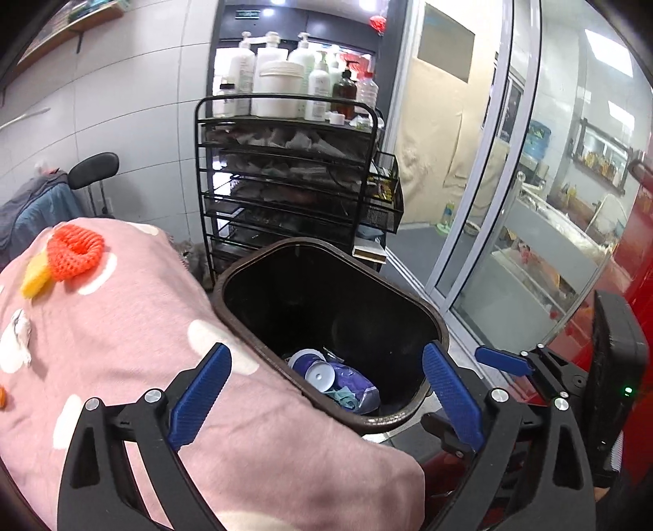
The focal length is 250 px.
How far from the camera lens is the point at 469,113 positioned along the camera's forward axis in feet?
4.527

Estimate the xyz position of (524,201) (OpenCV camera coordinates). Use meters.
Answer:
(0.781, -0.287, 0.741)

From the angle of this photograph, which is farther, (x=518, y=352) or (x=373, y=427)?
(x=518, y=352)

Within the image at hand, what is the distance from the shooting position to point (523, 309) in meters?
0.824

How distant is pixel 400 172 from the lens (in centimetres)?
154.0

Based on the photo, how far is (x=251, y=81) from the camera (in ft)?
1.766

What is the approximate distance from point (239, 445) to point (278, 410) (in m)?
0.043

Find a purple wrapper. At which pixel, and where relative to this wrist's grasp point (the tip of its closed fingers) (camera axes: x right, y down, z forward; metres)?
(354, 382), offset (0.051, 0.170, 0.313)

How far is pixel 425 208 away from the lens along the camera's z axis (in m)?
1.846

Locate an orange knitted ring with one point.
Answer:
[76,250]

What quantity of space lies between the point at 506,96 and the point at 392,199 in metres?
0.783

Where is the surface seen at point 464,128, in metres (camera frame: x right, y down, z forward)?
(1.031, -1.098, 1.458)

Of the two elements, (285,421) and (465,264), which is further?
(465,264)

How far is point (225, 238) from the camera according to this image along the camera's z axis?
755mm

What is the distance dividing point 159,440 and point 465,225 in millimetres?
1224

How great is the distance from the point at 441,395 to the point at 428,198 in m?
1.962

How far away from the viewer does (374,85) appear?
59.4 cm

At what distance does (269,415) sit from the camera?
0.495ft

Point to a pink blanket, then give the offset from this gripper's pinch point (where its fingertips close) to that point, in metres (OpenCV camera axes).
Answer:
[134, 326], offset (-0.170, 0.011, 0.038)

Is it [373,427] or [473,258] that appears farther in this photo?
[473,258]
